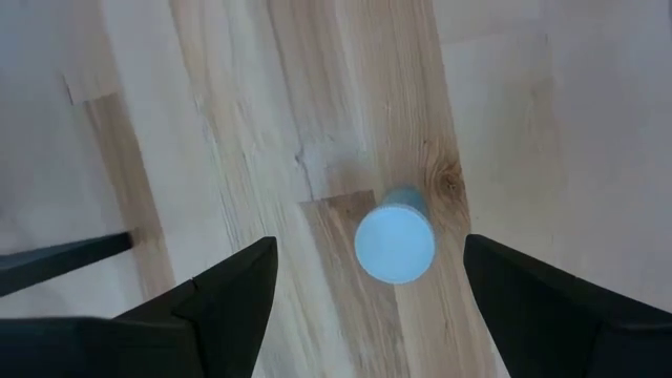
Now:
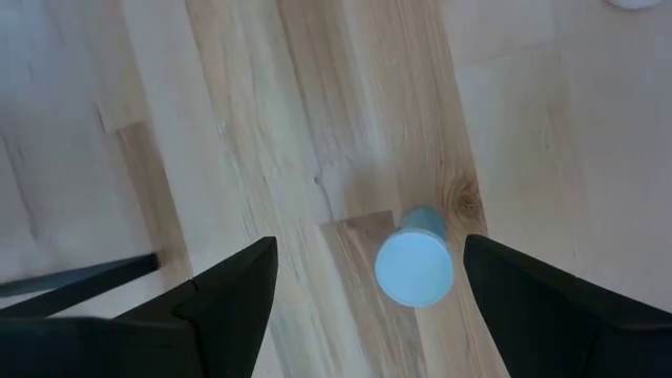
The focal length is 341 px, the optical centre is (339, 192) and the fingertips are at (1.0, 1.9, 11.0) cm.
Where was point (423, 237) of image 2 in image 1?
[404, 212]
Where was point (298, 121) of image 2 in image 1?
[279, 96]
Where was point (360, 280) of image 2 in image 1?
[340, 260]
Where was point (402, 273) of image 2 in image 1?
[382, 249]
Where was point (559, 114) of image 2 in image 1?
[542, 97]
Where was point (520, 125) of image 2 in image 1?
[504, 106]
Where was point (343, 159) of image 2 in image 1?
[326, 137]
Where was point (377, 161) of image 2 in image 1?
[359, 139]
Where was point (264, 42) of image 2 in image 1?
[244, 12]
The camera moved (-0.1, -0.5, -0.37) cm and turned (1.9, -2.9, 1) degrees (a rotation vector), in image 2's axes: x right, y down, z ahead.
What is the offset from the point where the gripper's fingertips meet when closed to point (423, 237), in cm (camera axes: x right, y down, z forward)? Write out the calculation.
Same point in image 1: (404, 212)
Lens distortion: small
With the camera's turn undone = (404, 212) rotated by (-1.9, 2.9, -1) degrees = (423, 222)
Parallax in y = 222 - 237 = -15 px
Pixels from centre = 222 - 192 = 30 px
Depth = (focal length * move down - pixels from centre * move ahead) / parallax = (341 * (-0.5) - 30 * (-0.37)) / (-15) = (-170.5 - (-11.1)) / (-15) = -159.4 / (-15) = 10.6 cm
Right of the camera = (x - centre x) * depth / focal length = (423 - 339) * 10.6 / 341 = 2.6 cm
Down from the camera = (y - centre y) * depth / focal length = (237 - 192) * 10.6 / 341 = 1.4 cm
Offset = (right, down, depth) - fingertips = (2.6, 1.4, 10.6) - (1.0, 1.9, 11.0) = (1.6, -0.5, -0.4) cm
Between the fingers? yes
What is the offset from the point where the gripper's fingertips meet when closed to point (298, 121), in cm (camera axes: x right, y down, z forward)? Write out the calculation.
Same point in image 1: (279, 96)
Lens distortion: small
With the camera's turn undone = (279, 96) rotated by (-1.9, 2.9, -1) degrees = (296, 110)
Parallax in y = 110 - 121 = -11 px
Pixels from centre = 110 - 192 = -82 px
Depth = (focal length * move down - pixels from centre * move ahead) / parallax = (341 * (-0.5) - (-82) * (-0.37)) / (-11) = (-170.5 - 30.34) / (-11) = -200.84 / (-11) = 18.3 cm
Right of the camera = (x - centre x) * depth / focal length = (298 - 339) * 18.3 / 341 = -2.2 cm
Down from the camera = (y - centre y) * depth / focal length = (121 - 192) * 18.3 / 341 = -3.8 cm
Offset = (right, down, depth) - fingertips = (-2.2, -3.8, 18.3) - (1.0, 1.9, 11.0) = (-3.2, -5.7, 7.3) cm
Between the fingers? no
